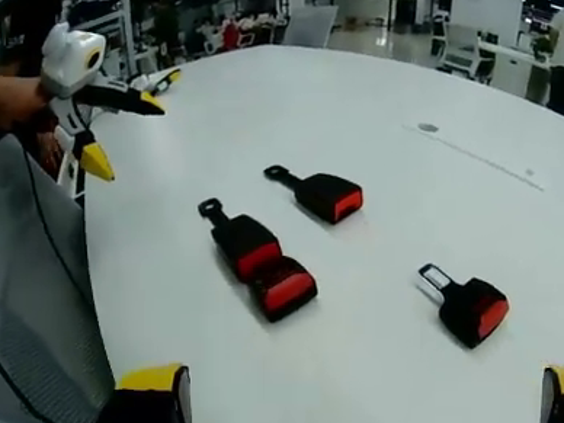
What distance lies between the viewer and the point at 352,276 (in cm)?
28.6

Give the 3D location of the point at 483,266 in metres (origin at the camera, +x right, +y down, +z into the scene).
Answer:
(0.209, 0.056, 0.270)

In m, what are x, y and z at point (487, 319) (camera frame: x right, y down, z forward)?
(0.160, 0.084, 0.194)

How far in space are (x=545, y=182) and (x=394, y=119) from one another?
349 millimetres

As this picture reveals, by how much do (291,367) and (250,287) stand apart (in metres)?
0.080

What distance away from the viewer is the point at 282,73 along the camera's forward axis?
1.109 m

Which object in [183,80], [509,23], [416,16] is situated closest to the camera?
[183,80]

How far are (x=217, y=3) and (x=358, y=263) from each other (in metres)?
6.248

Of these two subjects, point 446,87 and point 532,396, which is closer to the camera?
point 532,396

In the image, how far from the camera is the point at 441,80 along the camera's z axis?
98.7cm

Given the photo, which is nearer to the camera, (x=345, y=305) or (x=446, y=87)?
(x=345, y=305)

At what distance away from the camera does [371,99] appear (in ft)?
2.495

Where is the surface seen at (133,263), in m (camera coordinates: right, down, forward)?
(-0.184, 0.057, 0.342)

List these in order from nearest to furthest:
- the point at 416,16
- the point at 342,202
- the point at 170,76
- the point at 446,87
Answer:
the point at 342,202 < the point at 446,87 < the point at 170,76 < the point at 416,16

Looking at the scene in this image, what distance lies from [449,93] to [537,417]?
3.103 ft

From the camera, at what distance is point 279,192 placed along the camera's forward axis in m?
0.422

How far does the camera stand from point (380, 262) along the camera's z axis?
297 mm

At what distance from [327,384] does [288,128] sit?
514 millimetres

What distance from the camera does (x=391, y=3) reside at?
592.0cm

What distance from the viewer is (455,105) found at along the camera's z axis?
0.729m

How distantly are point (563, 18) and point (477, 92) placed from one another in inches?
65.46

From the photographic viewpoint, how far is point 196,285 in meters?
0.302

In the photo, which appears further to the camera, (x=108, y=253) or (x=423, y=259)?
(x=108, y=253)
